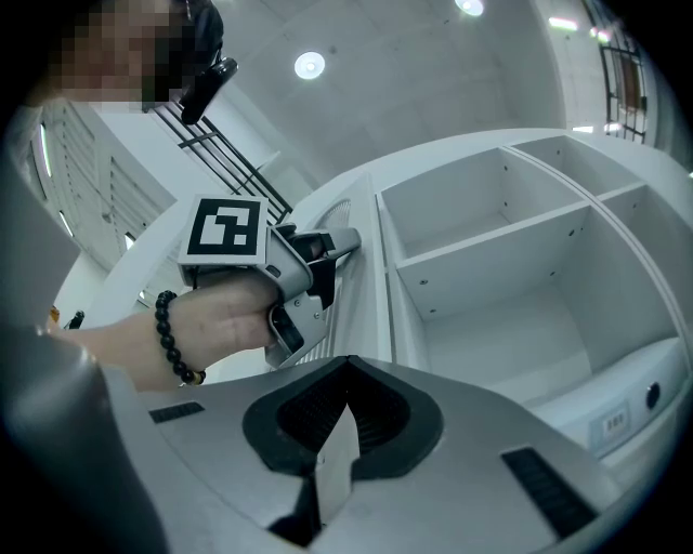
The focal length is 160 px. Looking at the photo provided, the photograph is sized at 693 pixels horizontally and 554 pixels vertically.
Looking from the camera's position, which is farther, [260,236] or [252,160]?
[252,160]

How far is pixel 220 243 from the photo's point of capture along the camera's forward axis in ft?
0.32

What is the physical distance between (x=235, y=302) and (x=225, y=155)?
2.63 m

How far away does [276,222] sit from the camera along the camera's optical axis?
208.5cm

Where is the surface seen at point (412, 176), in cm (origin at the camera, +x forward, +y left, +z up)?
(41.8, -19.1, 29.4)

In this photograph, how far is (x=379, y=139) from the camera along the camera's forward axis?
3370 millimetres

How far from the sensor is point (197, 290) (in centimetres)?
10.4

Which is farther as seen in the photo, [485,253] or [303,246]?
[485,253]

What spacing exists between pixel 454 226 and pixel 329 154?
4.54m

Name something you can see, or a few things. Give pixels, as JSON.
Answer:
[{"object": "cabinet", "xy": [509, 249]}]

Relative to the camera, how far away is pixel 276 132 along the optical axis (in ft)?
7.96

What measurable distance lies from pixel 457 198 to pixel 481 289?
1.059 ft

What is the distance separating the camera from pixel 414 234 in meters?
0.57

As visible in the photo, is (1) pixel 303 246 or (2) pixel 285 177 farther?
(2) pixel 285 177

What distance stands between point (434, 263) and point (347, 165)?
15.752 ft

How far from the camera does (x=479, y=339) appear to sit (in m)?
0.31

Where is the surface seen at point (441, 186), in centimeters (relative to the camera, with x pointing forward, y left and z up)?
(42.1, -28.6, 27.5)

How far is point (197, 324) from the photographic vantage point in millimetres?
95
